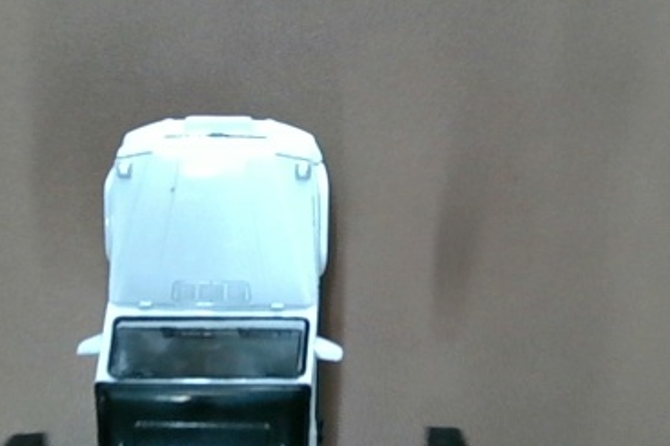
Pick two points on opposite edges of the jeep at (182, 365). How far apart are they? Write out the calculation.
True size ≈ 4.4 cm
Edges: (97, 365), (315, 365)
Apparent size = 315 − 97 = 218 px
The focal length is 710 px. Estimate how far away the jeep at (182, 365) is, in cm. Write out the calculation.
Depth = focal length × true size / apparent size = 710 × 4.4 / 218 = 14.3 cm
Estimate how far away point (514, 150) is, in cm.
17.9
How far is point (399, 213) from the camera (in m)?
0.182
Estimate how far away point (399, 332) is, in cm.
18.6
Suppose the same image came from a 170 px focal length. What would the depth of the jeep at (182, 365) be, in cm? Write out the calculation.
Depth = focal length × true size / apparent size = 170 × 4.4 / 218 = 3.4 cm
